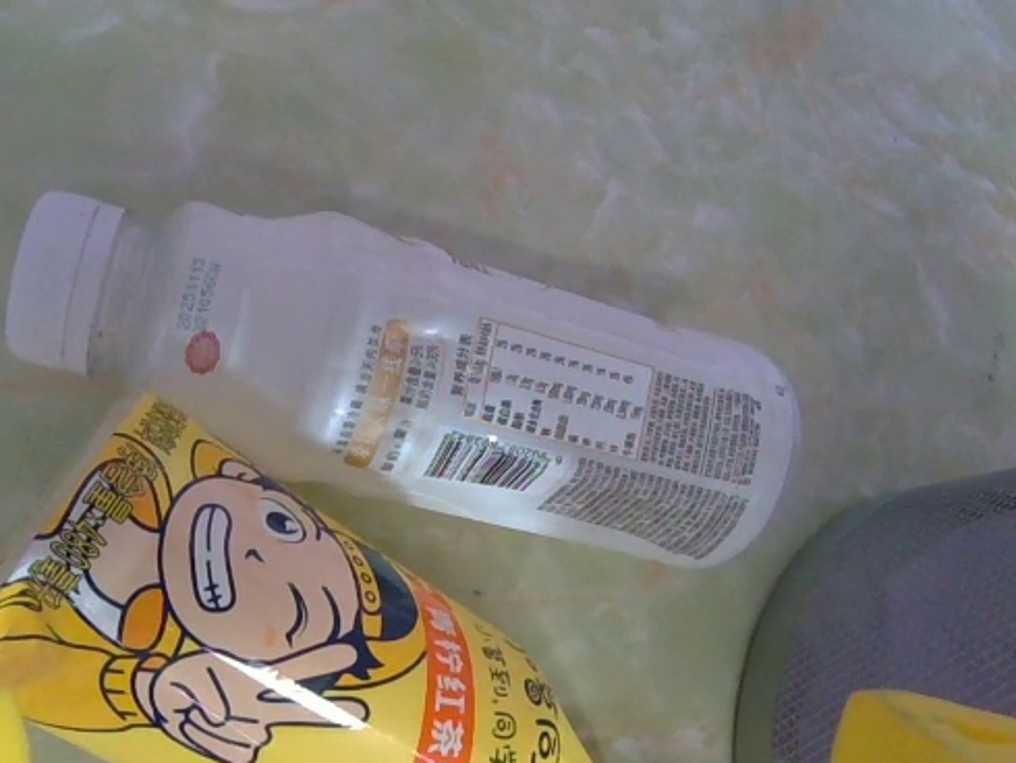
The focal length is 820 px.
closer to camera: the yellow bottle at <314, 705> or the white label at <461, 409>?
the yellow bottle
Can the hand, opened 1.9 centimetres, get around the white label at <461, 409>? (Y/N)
N
